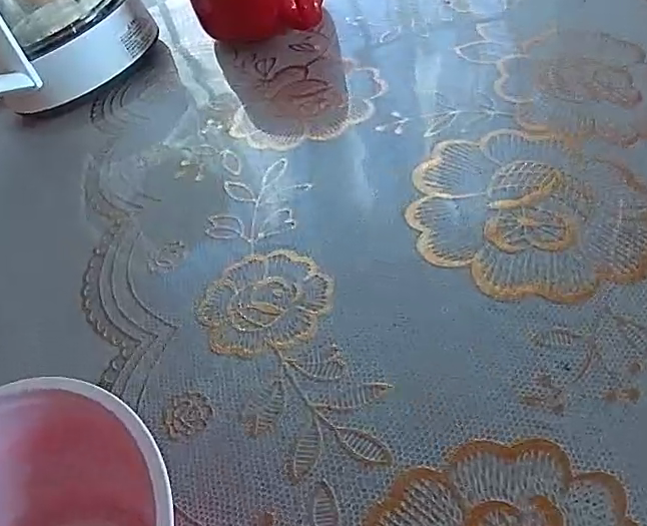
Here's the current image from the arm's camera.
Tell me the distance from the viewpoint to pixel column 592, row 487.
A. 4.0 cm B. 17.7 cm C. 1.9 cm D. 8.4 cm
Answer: B
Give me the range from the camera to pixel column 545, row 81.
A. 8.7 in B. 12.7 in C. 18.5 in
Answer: B
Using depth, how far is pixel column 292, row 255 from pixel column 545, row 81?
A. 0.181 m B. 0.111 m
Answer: A
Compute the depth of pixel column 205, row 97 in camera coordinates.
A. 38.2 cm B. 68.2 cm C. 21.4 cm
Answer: A
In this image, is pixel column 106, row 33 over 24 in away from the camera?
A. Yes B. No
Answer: B
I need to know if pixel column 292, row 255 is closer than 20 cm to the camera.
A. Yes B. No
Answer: B
